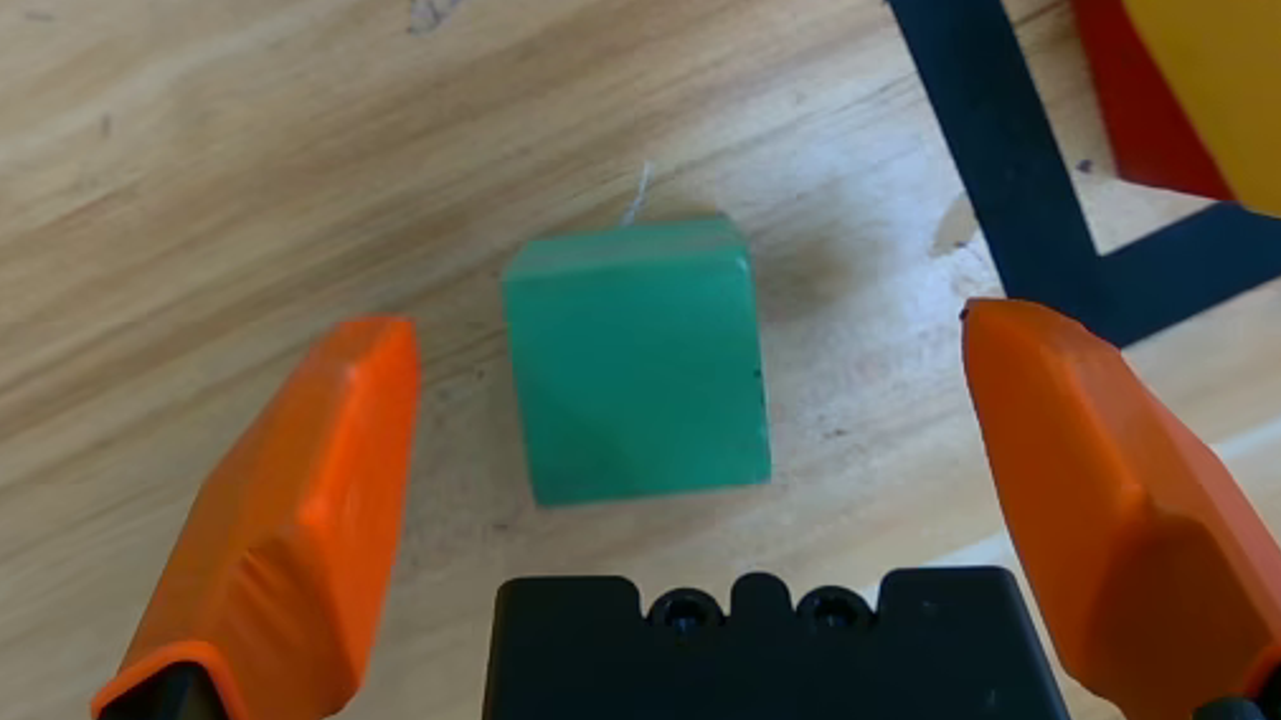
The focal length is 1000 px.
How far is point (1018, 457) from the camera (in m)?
0.13
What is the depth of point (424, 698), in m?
0.22
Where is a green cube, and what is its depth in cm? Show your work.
Pixel: (635, 358)
Edge pixels: (514, 371), (759, 343)
Size in pixels = √((759 − 514)² + (371 − 343)²) = 247 px
Physical size ≈ 3.9 cm
Depth = focal length × physical size / size in pixels = 1000 × 3.9 / 247 = 15.8 cm
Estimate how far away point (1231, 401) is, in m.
0.20
